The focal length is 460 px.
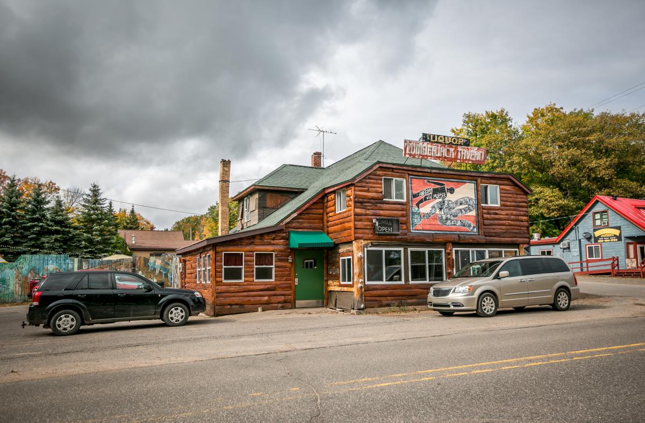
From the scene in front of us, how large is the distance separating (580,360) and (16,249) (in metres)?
40.4

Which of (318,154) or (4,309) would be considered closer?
(4,309)

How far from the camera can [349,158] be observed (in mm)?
27344

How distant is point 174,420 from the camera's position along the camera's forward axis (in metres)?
5.01

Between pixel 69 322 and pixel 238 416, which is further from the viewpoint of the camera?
pixel 69 322

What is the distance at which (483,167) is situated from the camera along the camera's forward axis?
43.2m

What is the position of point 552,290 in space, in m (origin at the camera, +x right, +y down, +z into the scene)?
(7.64, 2.63, 15.21)

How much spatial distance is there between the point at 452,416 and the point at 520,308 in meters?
13.1

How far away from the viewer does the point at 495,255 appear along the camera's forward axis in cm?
2102

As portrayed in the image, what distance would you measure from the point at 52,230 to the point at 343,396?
4027 cm

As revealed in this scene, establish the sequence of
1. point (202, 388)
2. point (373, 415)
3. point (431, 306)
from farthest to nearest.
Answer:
1. point (431, 306)
2. point (202, 388)
3. point (373, 415)

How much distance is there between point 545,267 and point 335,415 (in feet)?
42.0

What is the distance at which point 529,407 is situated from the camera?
5.19 m

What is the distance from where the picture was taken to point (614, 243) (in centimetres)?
3750

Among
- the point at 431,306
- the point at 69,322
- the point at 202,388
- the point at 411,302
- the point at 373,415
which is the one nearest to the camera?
the point at 373,415

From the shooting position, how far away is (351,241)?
1848 cm

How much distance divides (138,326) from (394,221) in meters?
10.3

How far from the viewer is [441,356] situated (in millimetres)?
8055

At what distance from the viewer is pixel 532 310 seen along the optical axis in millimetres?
15922

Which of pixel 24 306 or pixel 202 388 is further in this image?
pixel 24 306

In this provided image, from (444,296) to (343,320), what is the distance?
337 centimetres

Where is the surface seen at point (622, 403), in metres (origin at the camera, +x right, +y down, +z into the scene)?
(3.45, 2.21, 5.27)

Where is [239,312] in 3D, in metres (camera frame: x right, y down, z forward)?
(-3.43, 4.19, 18.95)
